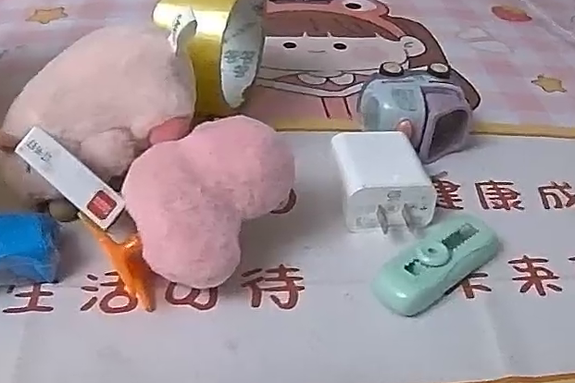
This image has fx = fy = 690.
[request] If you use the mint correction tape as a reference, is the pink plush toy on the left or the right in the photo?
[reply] Left.
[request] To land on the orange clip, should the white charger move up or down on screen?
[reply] Down.
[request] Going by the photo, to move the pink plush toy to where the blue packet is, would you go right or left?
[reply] Left.
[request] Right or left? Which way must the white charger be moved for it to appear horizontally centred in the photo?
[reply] Left.
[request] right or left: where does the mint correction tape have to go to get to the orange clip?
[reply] Left.
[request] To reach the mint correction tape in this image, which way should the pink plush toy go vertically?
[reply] Down.
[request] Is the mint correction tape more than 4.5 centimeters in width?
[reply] No.
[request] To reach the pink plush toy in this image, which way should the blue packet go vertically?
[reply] Up.
